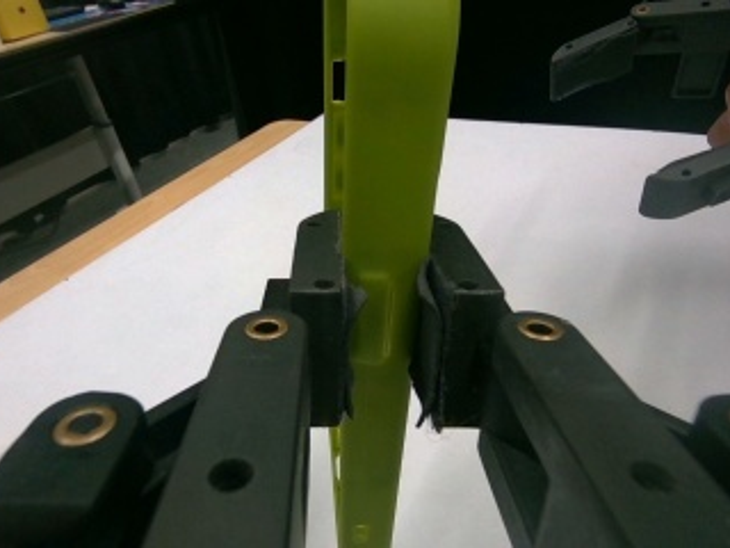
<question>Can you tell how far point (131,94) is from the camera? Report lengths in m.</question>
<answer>about 2.103 meters</answer>
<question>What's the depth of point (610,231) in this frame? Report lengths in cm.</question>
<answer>about 36.9 centimeters</answer>
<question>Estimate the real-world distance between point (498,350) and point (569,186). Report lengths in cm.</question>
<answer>about 39.0 centimeters</answer>
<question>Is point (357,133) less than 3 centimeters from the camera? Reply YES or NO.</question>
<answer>NO</answer>
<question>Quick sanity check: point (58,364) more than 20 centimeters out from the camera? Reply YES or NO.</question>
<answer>YES</answer>
